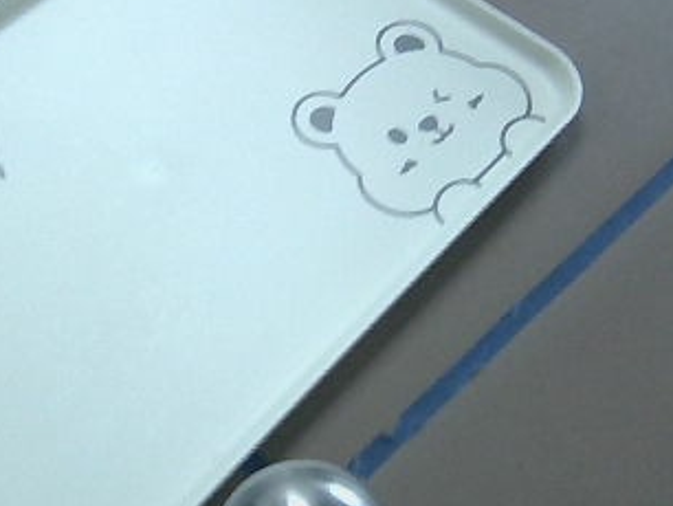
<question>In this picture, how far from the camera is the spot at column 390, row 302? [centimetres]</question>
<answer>Looks like 46.1 centimetres.</answer>
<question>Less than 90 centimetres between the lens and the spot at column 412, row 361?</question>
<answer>Yes.</answer>
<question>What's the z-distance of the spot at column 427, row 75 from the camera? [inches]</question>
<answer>Maybe 21.2 inches.</answer>
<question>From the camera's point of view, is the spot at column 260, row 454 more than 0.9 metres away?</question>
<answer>No.</answer>
